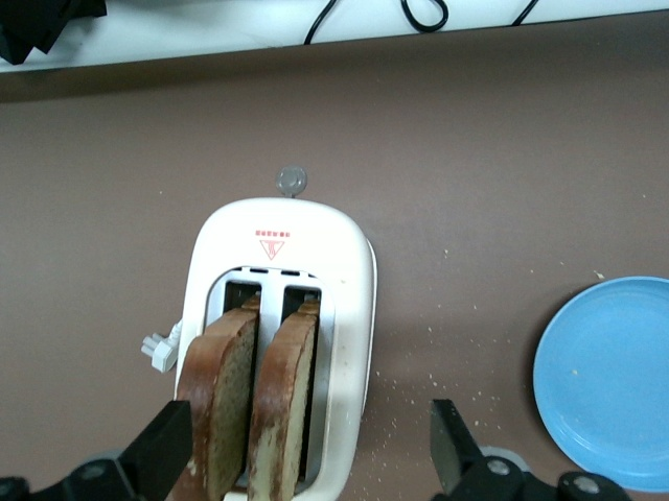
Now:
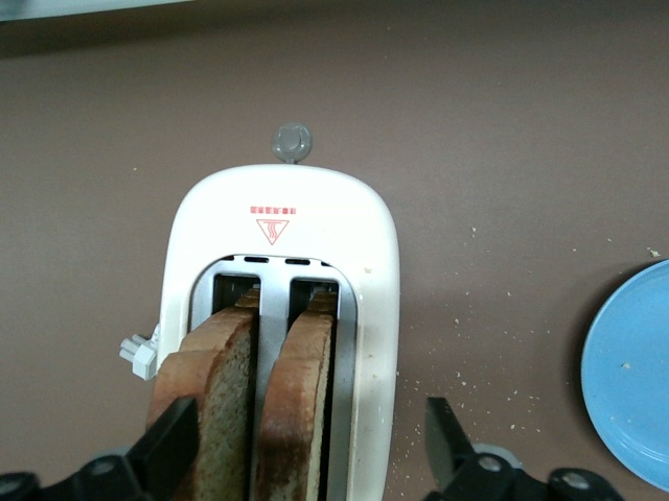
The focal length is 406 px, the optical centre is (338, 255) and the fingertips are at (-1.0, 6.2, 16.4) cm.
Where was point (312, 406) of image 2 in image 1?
[293, 375]
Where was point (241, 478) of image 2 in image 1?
[242, 443]
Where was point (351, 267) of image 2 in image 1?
[331, 279]
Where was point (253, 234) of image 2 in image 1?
[257, 251]
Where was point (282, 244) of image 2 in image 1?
[279, 259]
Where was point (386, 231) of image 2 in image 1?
[360, 251]
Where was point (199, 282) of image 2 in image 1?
[214, 287]
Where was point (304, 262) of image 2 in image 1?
[295, 273]
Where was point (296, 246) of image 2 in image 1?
[289, 261]
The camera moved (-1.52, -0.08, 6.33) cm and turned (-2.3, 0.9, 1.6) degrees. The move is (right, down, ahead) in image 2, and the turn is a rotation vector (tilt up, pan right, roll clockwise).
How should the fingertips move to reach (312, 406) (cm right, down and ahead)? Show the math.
Match in image 1: (293, 375)
Lens distortion: small
Without the rotation = (293, 375) rotated by (2.3, -0.9, -1.6) degrees = (290, 359)
Shift in y = 359 - 406 = -47 px
Pixels from centre = 359 - 255 = 104 px
Depth = (focal length * move down - pixels from centre * move ahead) / shift = (406 * (-0.08) - 104 * 6.33) / (-47) = (-32.48 - 658.32) / (-47) = -690.8 / (-47) = 14.7 cm
Right of the camera = (x - centre x) * depth / focal length = (312 - 338) * 14.7 / 406 = -0.9 cm
Down from the camera = (y - centre y) * depth / focal length = (406 - 255) * 14.7 / 406 = 5.5 cm
Offset = (right, down, depth) - fingertips = (-0.9, 5.5, 14.7) - (-1.0, 6.2, 16.4) = (0.1, -0.7, -1.7) cm
If I closed now, would that point be between the fingertips? yes
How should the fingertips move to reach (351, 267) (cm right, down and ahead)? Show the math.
Match in image 1: (331, 279)
Lens distortion: small
Without the rotation = (331, 279) rotated by (2.3, -0.9, -1.6) degrees = (325, 263)
Shift in x = 325 - 351 = -26 px
Pixels from centre = 325 - 338 = -13 px
Depth = (focal length * move right - pixels from centre * move ahead) / shift = (406 * (-1.52) - (-13) * 6.33) / (-26) = (-617.12 - (-82.29)) / (-26) = -534.83 / (-26) = 20.6 cm
Right of the camera = (x - centre x) * depth / focal length = (351 - 338) * 20.6 / 406 = 0.7 cm
Down from the camera = (y - centre y) * depth / focal length = (267 - 255) * 20.6 / 406 = 0.6 cm
Offset = (right, down, depth) - fingertips = (0.7, 0.6, 20.6) - (-1.0, 6.2, 16.4) = (1.7, -5.6, 4.2) cm
If I closed now, would that point be between the fingertips? no
